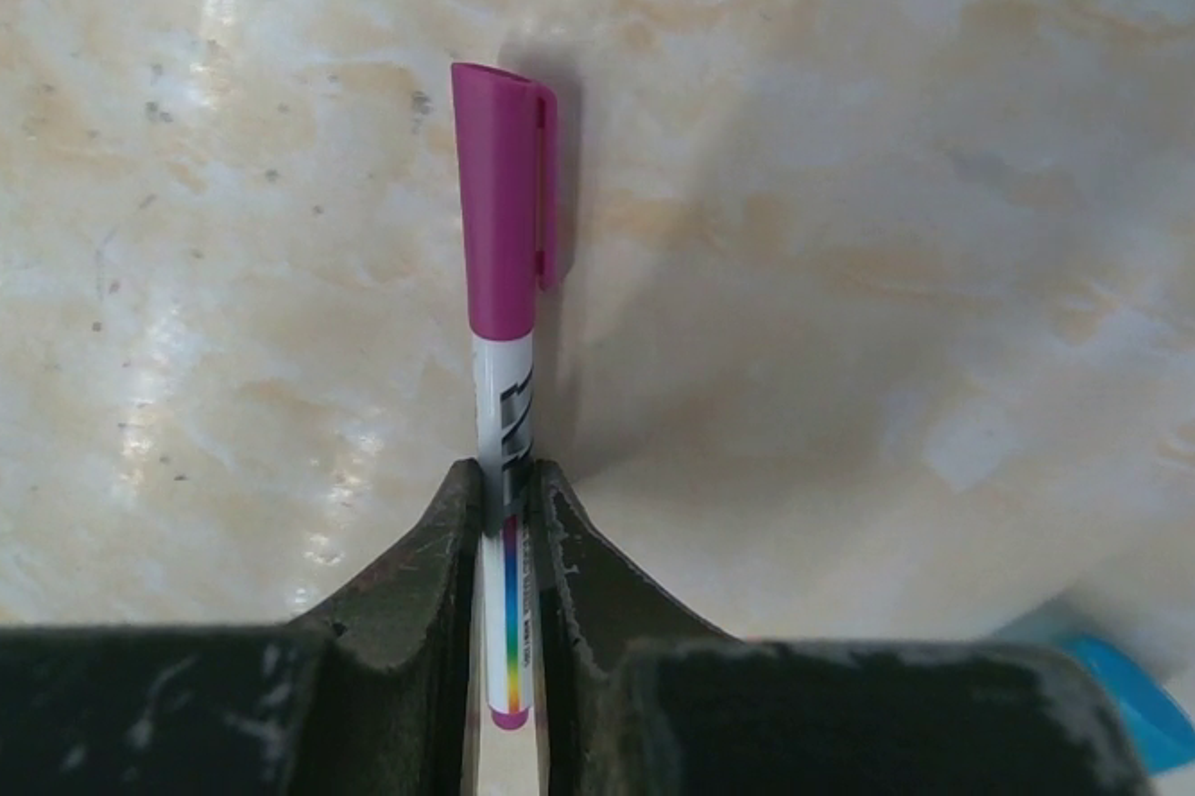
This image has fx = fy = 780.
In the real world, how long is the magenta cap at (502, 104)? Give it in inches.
1.6 in
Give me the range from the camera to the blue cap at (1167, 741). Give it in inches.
4.9 in
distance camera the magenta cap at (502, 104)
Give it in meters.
0.106 m
